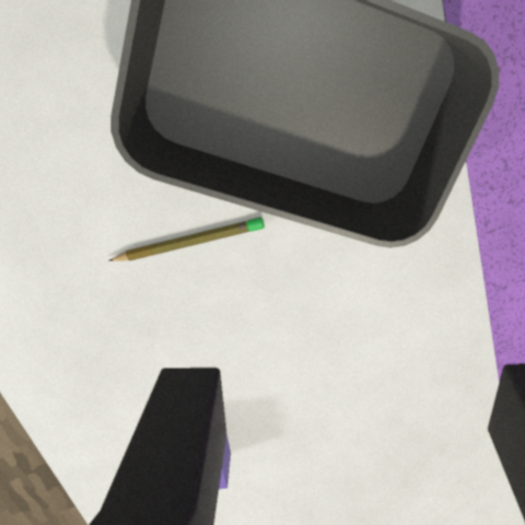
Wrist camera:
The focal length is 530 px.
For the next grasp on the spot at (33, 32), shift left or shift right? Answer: Left.
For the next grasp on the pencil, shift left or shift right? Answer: Left.
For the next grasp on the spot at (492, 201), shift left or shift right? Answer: Right.
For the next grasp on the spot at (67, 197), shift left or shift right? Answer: Left.
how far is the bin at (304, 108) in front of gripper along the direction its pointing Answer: Approx. 9.8 inches.
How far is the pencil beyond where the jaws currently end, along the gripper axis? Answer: Approx. 9.4 inches.
